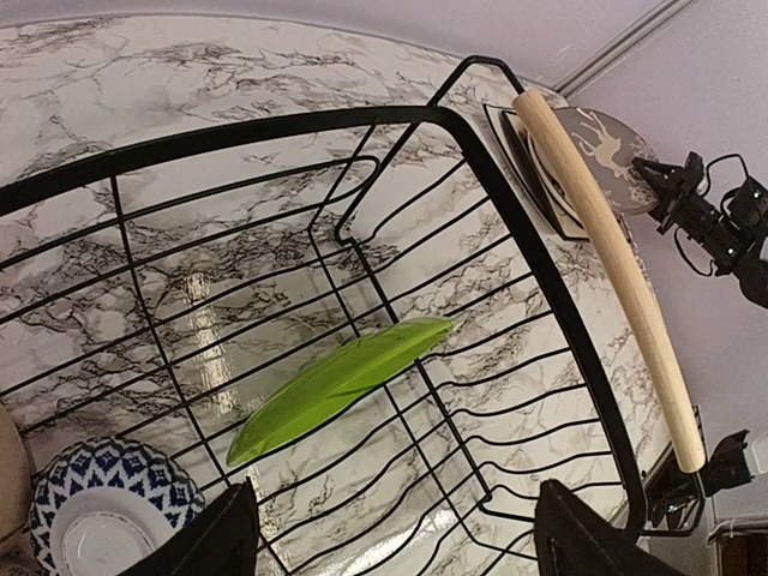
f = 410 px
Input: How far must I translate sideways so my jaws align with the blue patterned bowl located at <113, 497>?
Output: 5.3 in left
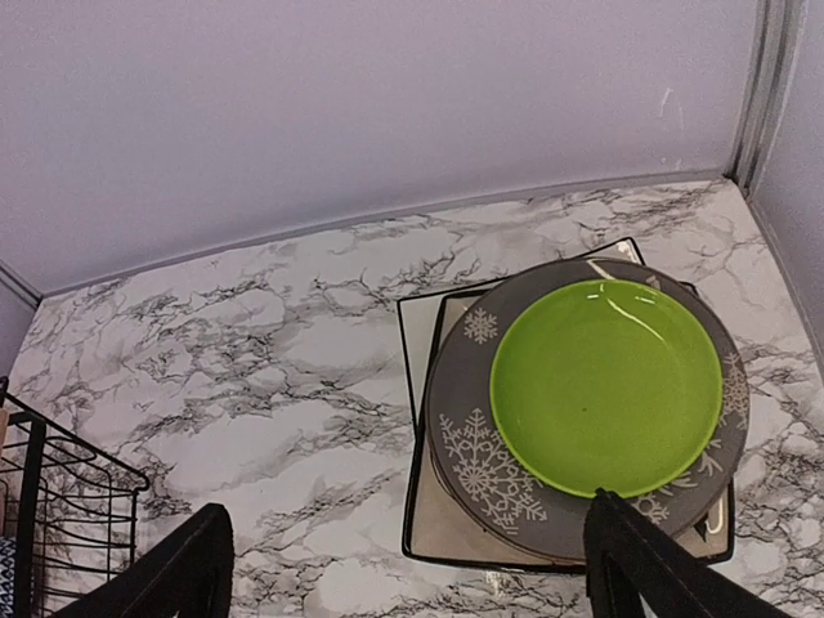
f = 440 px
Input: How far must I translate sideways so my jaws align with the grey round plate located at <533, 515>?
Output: 3.0 in right
